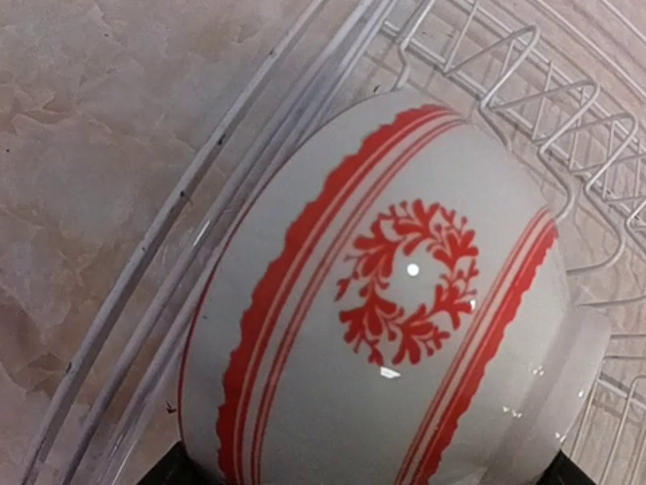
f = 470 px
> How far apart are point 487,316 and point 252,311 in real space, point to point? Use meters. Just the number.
0.037
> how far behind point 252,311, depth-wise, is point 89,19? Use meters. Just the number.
0.133
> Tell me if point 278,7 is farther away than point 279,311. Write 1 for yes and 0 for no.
1
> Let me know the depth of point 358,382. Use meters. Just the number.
0.071
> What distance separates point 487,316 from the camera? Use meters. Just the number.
0.072
